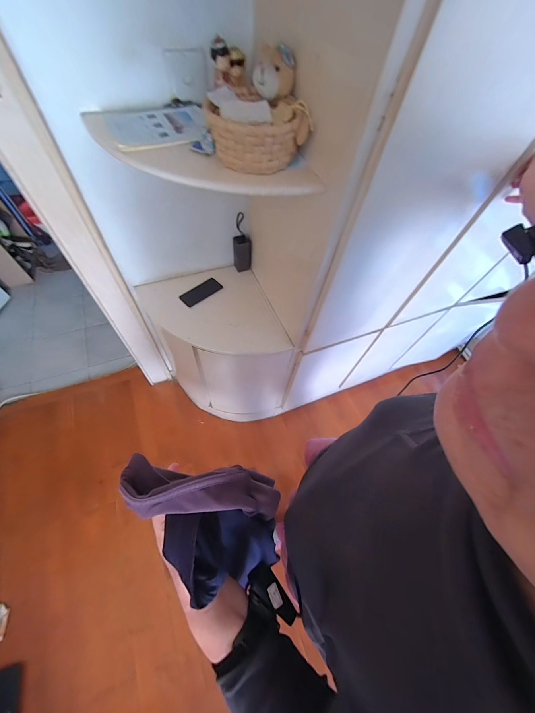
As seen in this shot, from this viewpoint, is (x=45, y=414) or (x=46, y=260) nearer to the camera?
(x=45, y=414)

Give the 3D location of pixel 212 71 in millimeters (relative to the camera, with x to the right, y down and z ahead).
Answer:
(-116, -604, 556)

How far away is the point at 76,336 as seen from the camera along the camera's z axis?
1666 mm

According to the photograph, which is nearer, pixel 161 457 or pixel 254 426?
pixel 161 457

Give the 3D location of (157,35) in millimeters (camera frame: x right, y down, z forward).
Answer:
(-219, -638, 522)

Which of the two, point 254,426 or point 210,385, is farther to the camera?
point 254,426

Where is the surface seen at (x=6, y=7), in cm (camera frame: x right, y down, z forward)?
(-45.9, -61.5, 46.2)

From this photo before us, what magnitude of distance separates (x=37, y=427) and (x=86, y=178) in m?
1.32

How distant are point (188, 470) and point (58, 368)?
3.314ft

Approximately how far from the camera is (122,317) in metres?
1.03

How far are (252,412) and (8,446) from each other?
123.9 centimetres

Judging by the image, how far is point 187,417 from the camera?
143.2 cm

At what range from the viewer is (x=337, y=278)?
0.69m

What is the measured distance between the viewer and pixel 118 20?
506 mm

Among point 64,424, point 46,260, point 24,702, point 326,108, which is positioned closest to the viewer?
point 326,108

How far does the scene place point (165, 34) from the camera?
523 millimetres

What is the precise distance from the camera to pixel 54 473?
1.31m

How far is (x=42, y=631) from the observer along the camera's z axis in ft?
3.29

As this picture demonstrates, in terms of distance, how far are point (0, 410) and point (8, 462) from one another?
28.8cm

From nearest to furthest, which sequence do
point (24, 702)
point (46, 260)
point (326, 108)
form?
point (326, 108) < point (24, 702) < point (46, 260)

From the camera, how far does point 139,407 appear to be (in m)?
1.44

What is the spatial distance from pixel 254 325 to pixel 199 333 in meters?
0.19

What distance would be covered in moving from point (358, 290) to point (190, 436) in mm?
1099
